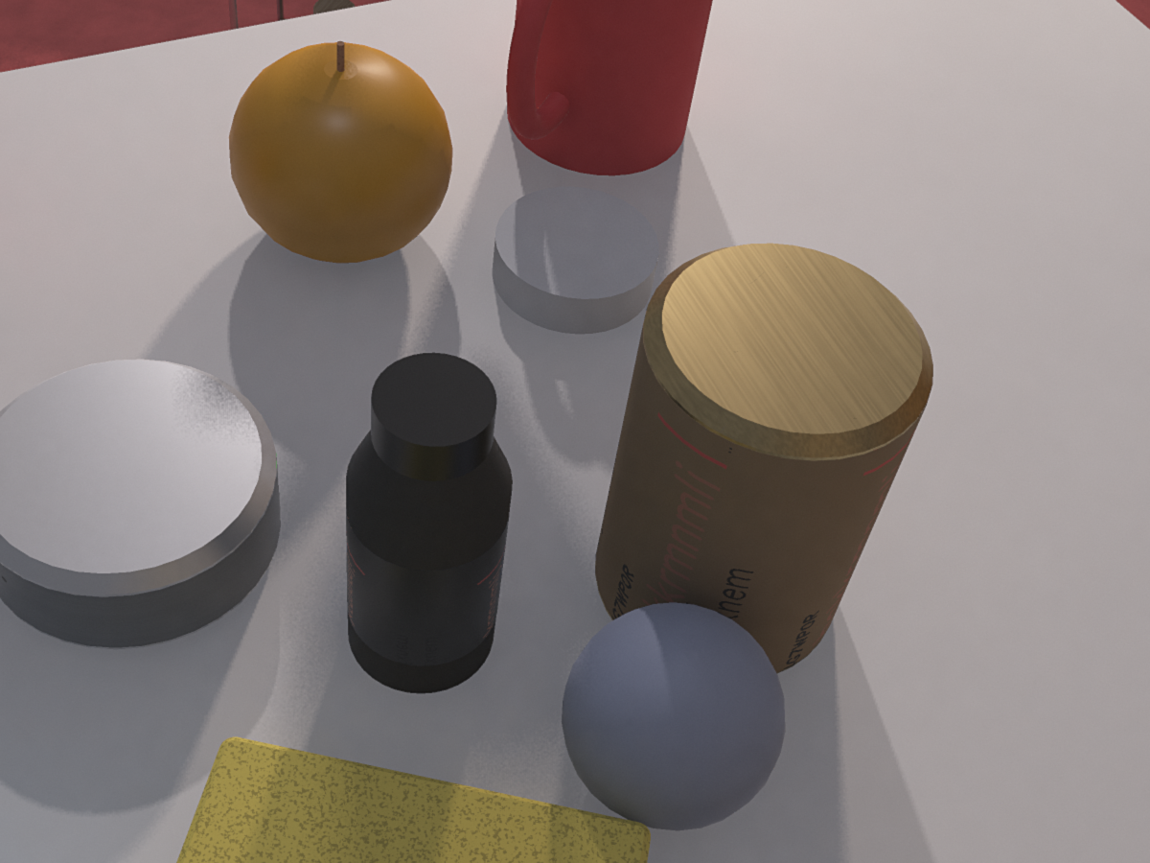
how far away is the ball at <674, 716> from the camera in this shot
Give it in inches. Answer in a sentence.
In camera coordinates, the ball at <674, 716> has a depth of 14.1 inches.
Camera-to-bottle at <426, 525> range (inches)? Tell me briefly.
The bottle at <426, 525> sits 14.2 inches from the camera.
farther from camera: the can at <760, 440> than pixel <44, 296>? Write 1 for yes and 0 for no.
0
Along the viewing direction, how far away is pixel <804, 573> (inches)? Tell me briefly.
The camera sees pixel <804, 573> at a depth of 15.3 inches.
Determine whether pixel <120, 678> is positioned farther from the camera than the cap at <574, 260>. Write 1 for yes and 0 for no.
0
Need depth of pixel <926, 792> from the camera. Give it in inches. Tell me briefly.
In camera coordinates, pixel <926, 792> has a depth of 16.3 inches.
